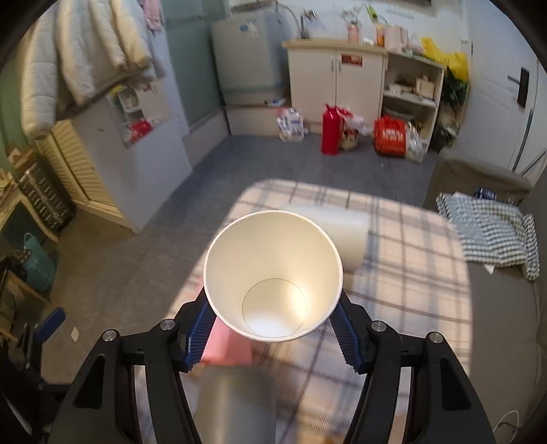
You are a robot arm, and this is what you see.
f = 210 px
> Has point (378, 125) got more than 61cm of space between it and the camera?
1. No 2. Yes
2.
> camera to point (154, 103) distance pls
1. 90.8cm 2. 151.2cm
1.
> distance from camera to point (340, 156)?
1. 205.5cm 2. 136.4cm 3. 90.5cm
2.
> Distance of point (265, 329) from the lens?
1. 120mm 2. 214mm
1.
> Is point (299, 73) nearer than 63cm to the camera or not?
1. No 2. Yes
1.
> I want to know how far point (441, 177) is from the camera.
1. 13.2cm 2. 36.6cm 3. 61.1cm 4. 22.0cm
3.
